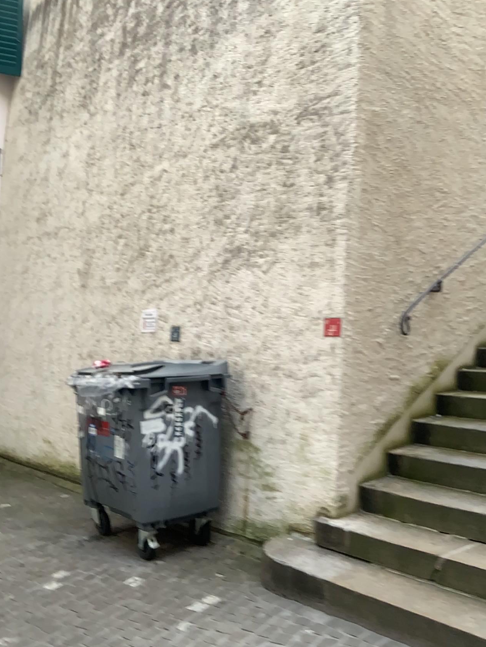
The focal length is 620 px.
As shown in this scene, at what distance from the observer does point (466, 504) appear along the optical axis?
3510 mm

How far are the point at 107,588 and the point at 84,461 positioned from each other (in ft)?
3.98

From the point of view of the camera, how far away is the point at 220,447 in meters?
4.66

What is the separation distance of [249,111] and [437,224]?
1701 mm

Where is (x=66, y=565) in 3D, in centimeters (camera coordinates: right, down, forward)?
(-117, 161, 417)

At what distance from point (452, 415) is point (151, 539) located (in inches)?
91.1

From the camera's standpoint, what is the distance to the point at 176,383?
4.28 meters

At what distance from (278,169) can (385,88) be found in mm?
920

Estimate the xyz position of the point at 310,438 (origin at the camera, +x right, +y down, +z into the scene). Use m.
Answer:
(0.44, 0.74, 4.03)

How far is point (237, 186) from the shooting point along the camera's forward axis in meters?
4.87

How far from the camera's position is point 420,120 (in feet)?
14.8

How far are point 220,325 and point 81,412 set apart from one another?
125 centimetres

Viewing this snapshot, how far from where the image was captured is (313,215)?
13.8 ft

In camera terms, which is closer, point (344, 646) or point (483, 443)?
point (344, 646)

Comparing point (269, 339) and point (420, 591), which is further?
point (269, 339)

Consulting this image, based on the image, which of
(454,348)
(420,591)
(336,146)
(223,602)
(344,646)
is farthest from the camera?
(454,348)

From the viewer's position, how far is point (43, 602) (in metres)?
3.61

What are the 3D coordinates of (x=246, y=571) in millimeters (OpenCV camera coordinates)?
(22, 1543, 3894)

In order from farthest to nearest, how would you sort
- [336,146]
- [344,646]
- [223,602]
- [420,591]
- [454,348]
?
1. [454,348]
2. [336,146]
3. [223,602]
4. [420,591]
5. [344,646]

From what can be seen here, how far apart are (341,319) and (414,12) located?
7.73ft

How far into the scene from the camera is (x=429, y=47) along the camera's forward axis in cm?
454

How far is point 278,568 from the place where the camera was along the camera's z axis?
3.73 m

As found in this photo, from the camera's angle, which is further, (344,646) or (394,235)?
(394,235)
